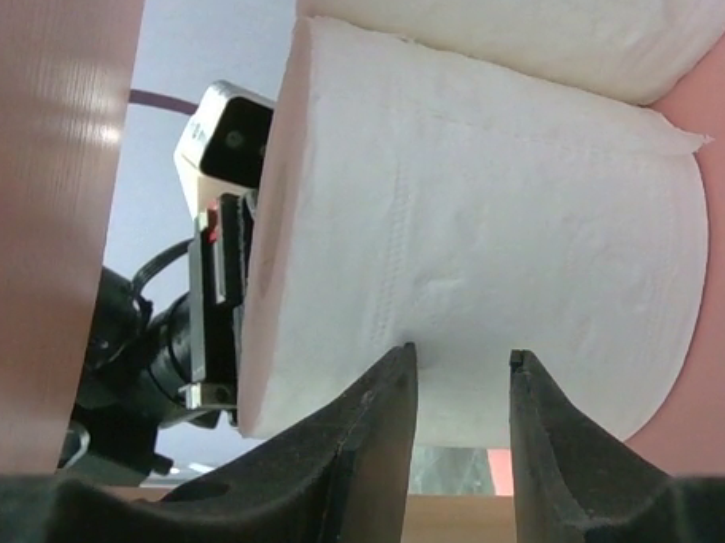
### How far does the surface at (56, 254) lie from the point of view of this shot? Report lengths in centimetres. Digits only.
18

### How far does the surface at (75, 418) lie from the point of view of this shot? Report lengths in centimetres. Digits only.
37

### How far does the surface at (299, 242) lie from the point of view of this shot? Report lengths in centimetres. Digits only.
14

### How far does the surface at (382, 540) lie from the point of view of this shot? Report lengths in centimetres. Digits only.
11

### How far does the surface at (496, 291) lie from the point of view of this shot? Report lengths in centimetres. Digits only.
15

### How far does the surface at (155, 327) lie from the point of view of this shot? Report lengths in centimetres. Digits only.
35

